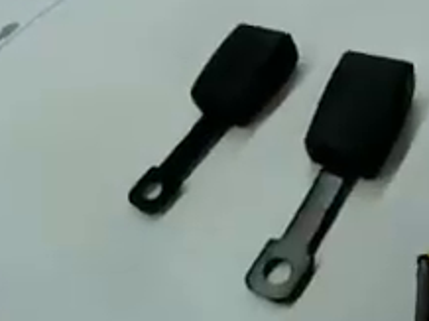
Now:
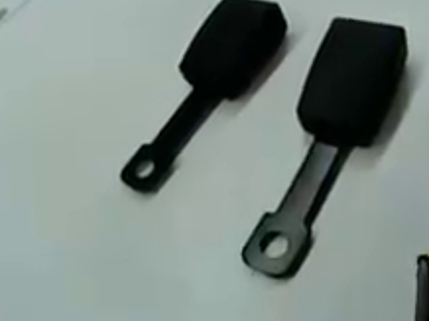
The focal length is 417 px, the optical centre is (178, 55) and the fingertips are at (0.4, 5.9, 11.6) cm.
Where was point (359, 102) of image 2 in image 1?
[366, 135]
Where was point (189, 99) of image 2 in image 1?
[199, 124]
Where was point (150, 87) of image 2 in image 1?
[160, 109]
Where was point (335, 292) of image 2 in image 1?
[337, 318]
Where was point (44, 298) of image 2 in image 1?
[45, 310]
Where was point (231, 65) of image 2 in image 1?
[242, 93]
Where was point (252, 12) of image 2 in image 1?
[265, 42]
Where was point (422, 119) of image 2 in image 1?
[427, 151]
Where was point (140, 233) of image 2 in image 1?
[145, 252]
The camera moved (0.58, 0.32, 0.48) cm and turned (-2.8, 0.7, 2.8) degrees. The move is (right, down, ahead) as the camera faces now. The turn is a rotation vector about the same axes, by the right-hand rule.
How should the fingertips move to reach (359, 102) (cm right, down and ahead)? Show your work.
Same point in image 1: (366, 135)
Lens distortion: too large to triangulate
Estimated depth: about 20.9 cm
Right of the camera: about 9.8 cm
Down from the camera: about 2.6 cm
Offset = (right, down, depth) - fingertips = (9.8, 2.6, 20.9) - (0.4, 5.9, 11.6) = (9.4, -3.3, 9.3) cm
Would closing now pinch that exact spot? no
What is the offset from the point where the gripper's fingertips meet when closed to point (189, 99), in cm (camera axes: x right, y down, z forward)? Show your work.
Same point in image 1: (199, 124)
Lens distortion: small
Corrected for the turn = (199, 124) rotated by (2.8, -0.7, -2.8) degrees = (197, 102)
Disparity in x = 197 - 189 = 8 px, too small to triangulate
Estimated depth: about 28.5 cm
Right of the camera = (x - centre x) * depth / focal length = (189 - 178) * 28.5 / 417 = 0.8 cm
Down from the camera = (y - centre y) * depth / focal length = (99 - 55) * 28.5 / 417 = 3.0 cm
Offset = (right, down, depth) - fingertips = (0.8, 3.0, 28.5) - (0.4, 5.9, 11.6) = (0.4, -2.9, 16.9) cm
Would closing now pinch that exact spot? no
